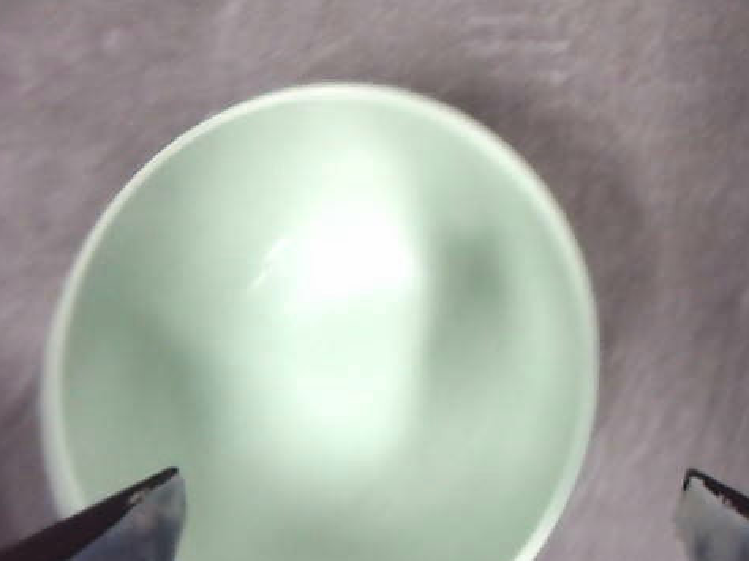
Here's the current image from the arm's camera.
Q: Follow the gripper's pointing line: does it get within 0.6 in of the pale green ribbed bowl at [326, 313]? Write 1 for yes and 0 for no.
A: 0
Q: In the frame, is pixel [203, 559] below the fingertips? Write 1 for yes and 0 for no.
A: 1
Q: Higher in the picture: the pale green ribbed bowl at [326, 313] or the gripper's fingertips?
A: the pale green ribbed bowl at [326, 313]
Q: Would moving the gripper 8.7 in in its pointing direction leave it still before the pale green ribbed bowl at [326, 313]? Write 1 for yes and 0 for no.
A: 0
